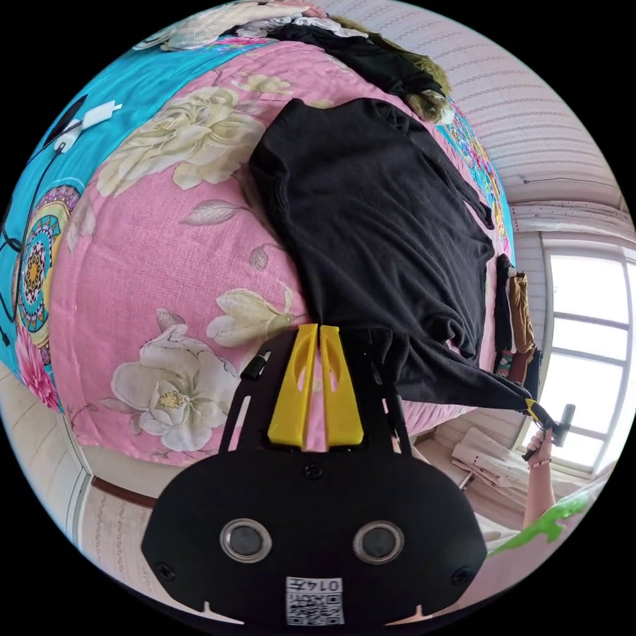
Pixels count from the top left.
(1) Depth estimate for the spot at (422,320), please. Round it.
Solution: I'd estimate 9 inches.
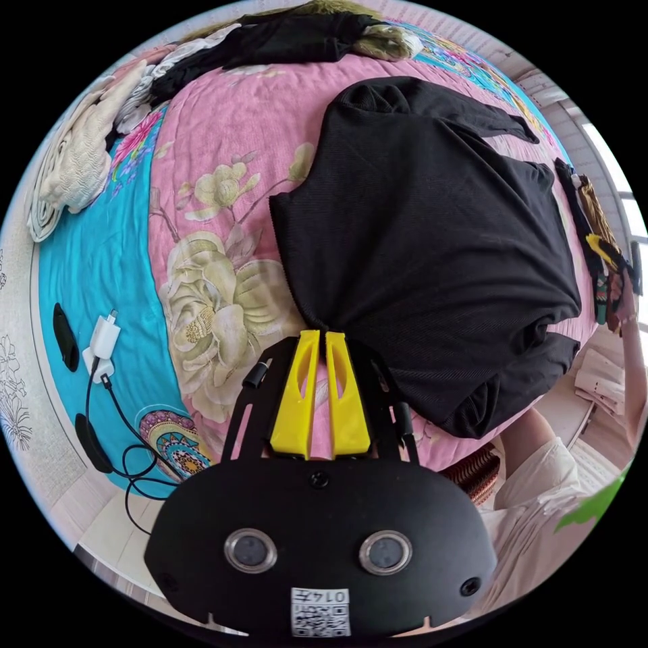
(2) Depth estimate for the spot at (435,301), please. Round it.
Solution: I'd estimate 6 inches.
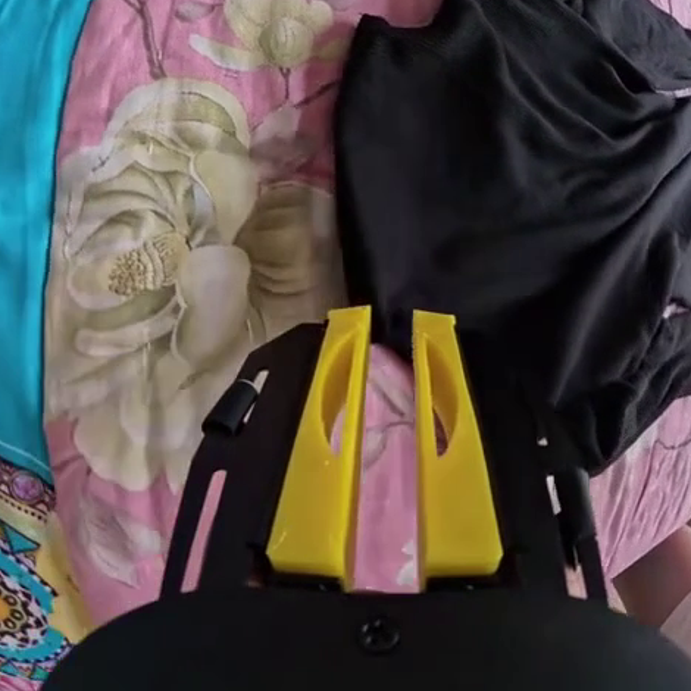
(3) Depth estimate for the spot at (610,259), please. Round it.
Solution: I'd estimate 10 inches.
